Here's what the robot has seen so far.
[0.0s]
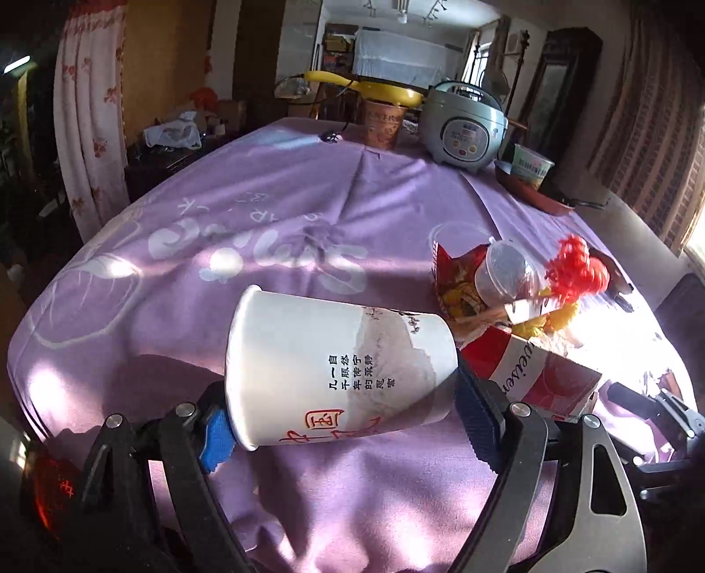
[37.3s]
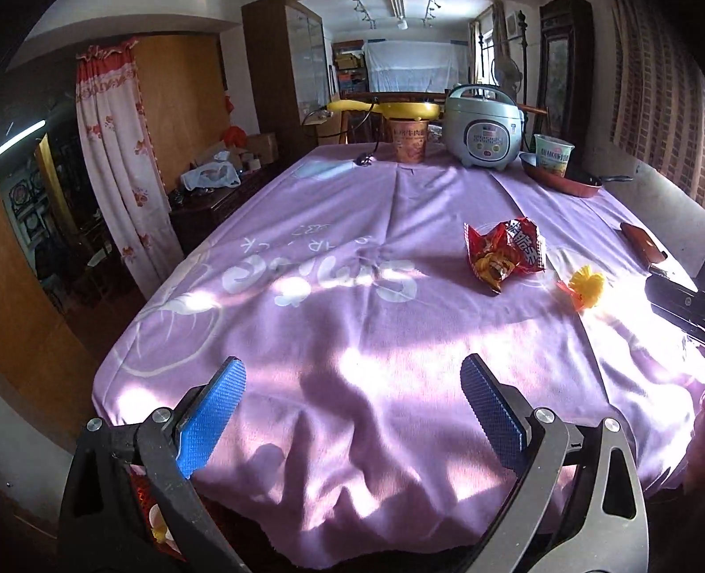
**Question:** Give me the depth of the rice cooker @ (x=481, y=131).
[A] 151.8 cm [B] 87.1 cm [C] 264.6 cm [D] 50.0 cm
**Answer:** D

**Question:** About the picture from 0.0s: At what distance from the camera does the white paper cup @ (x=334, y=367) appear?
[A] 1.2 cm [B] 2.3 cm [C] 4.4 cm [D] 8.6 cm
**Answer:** D

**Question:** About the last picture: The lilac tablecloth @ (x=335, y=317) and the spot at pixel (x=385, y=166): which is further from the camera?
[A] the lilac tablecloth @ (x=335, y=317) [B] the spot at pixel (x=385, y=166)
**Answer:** B

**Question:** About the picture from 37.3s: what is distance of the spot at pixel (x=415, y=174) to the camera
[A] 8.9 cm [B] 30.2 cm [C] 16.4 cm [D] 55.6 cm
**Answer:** D

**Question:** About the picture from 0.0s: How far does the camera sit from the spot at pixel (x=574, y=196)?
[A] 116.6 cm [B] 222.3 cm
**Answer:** A

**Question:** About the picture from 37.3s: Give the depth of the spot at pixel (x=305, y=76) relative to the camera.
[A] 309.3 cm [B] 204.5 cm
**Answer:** B

